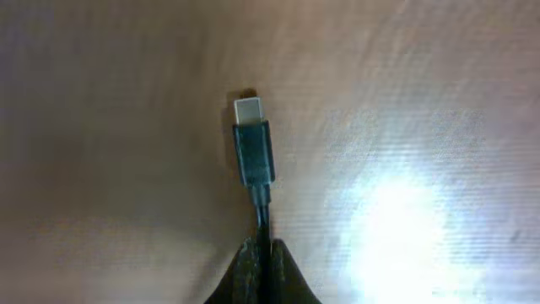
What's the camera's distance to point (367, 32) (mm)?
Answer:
74 millimetres
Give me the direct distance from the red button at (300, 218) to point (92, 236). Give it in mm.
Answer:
not found
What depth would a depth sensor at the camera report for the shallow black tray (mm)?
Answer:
not in view
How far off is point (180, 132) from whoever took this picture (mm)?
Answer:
83 millimetres
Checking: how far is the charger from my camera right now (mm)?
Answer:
81 millimetres
